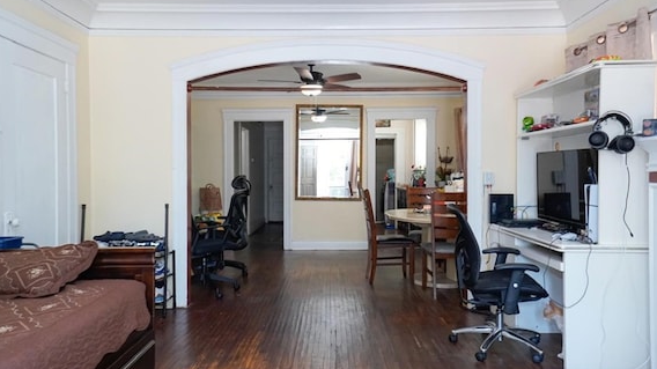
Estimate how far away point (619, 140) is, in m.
2.809
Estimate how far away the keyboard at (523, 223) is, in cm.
385.7
